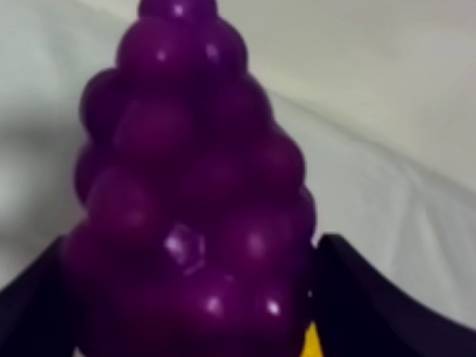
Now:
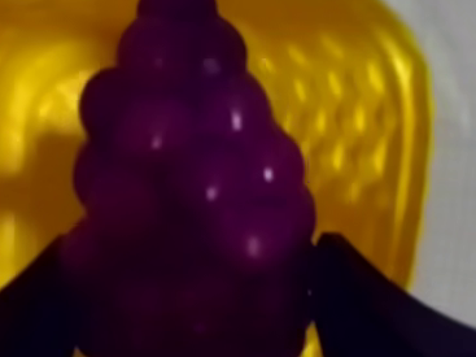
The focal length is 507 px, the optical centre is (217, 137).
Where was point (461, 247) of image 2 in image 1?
out of view
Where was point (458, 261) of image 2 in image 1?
out of view
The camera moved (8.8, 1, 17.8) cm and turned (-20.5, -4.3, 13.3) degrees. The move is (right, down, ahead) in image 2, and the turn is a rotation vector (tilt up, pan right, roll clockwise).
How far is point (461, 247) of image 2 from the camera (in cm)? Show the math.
Same point in image 1: out of view, so can't triangulate
Depth by eye ≈ 27.9 cm
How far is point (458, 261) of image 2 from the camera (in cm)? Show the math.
Same point in image 1: out of view, so can't triangulate
Depth by eye ≈ 27.9 cm
